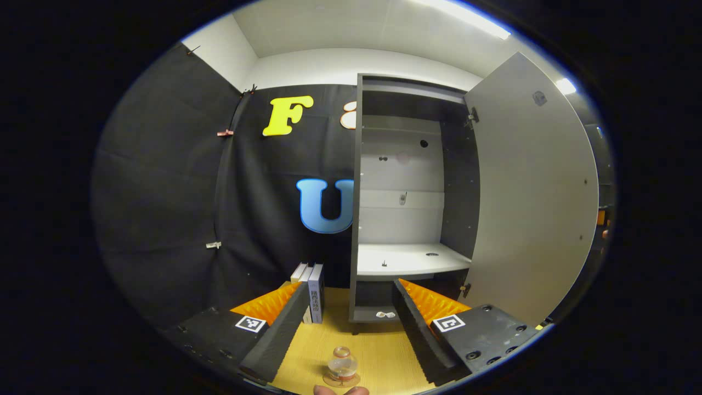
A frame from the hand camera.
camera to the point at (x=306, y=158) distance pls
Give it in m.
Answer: Approx. 0.865 meters.
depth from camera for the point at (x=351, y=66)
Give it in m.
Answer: Approx. 0.922 meters.
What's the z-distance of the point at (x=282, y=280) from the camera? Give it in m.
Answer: Approx. 0.859 meters.
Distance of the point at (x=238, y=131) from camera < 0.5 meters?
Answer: No.
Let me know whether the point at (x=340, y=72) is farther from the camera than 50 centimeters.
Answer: Yes.
